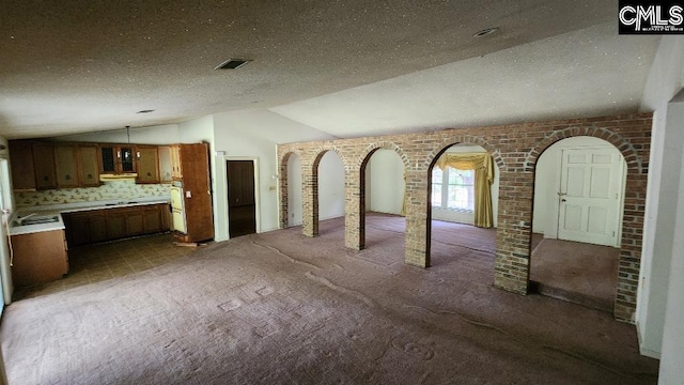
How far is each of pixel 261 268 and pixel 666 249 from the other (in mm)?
4928

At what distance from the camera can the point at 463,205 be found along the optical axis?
8.66m

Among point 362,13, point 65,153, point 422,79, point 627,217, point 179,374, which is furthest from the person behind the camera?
point 65,153

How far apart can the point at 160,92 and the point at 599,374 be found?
14.7 feet

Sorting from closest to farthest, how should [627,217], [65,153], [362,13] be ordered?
1. [362,13]
2. [627,217]
3. [65,153]

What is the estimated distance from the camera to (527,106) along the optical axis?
4.80 m

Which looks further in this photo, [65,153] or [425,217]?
[65,153]

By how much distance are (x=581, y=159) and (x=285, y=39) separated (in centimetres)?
705

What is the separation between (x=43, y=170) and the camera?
5.86m

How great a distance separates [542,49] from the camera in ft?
10.2

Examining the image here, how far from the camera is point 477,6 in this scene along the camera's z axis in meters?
1.35

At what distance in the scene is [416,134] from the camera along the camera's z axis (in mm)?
4953

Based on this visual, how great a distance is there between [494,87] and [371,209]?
695 cm

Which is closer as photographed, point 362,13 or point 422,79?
point 362,13

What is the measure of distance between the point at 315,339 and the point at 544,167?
6.54 metres

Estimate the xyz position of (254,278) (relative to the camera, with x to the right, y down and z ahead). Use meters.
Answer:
(-1.35, 1.34, 4.66)

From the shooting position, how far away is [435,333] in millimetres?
3174

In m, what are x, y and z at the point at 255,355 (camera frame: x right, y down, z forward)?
(-0.82, 1.54, 2.84)

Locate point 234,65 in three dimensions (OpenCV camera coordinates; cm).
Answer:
(-71, -84, 199)

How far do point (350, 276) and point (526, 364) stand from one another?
2.54 m

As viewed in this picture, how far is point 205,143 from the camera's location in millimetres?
6578

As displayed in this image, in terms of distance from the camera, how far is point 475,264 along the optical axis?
17.0ft
